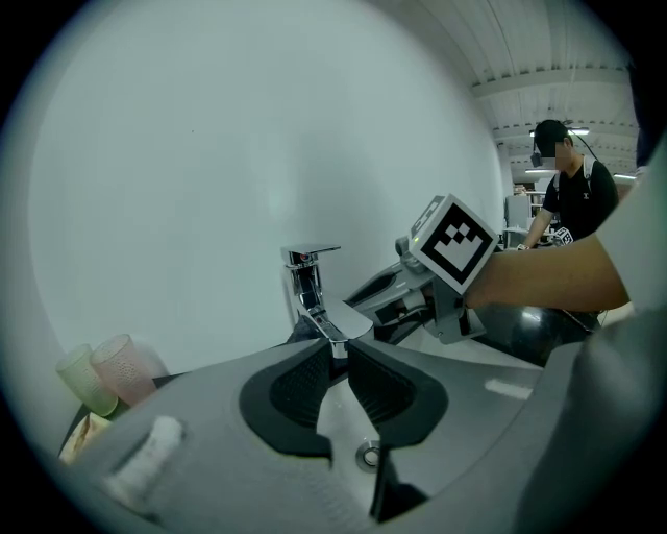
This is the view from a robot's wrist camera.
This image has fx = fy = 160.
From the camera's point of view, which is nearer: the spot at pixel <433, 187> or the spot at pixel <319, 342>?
The spot at pixel <319, 342>.
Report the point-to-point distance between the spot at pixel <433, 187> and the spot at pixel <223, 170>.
23.4 in.
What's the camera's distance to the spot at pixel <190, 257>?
7.0 in.
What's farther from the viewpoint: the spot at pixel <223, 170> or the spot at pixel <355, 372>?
The spot at pixel <223, 170>.
